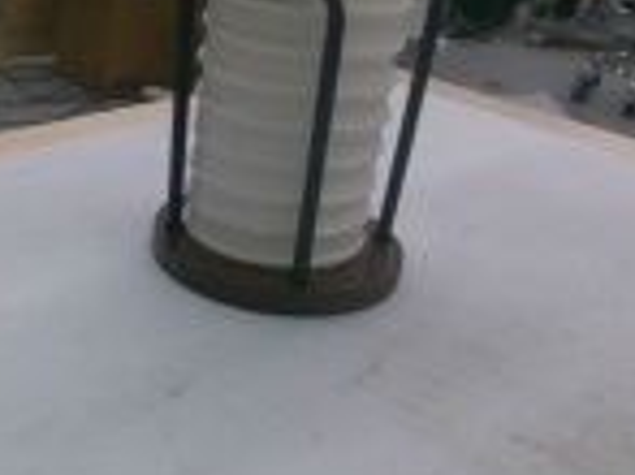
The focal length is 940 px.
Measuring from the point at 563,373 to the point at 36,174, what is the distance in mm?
262

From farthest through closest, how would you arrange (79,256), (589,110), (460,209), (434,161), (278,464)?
(589,110) → (434,161) → (460,209) → (79,256) → (278,464)

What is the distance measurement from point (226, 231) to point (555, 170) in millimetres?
277

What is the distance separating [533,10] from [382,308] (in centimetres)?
425.4

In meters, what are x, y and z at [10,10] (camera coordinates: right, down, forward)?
(-0.940, -0.693, 2.816)

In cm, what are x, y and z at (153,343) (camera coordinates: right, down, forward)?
(-5.9, 3.8, 32.9)

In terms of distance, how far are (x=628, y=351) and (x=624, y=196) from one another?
0.640ft

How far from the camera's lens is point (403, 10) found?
0.357 metres

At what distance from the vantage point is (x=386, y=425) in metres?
0.307

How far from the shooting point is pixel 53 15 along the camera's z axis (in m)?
2.941

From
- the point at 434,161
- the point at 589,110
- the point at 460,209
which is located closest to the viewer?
the point at 460,209

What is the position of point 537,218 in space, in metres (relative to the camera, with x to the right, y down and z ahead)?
(0.112, -0.009, 0.502)

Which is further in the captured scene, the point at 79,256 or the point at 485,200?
the point at 485,200

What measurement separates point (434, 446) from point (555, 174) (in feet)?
1.002

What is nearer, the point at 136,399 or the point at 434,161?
the point at 136,399

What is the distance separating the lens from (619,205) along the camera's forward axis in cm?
54.0

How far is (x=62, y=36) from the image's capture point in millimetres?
2773

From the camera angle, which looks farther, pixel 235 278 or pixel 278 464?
pixel 235 278

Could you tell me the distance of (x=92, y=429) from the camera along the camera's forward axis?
0.279m

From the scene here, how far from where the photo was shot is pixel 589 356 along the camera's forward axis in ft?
1.223

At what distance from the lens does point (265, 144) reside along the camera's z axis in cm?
35.3

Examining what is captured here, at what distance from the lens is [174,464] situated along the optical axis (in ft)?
0.885

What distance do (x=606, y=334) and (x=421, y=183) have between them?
162 millimetres
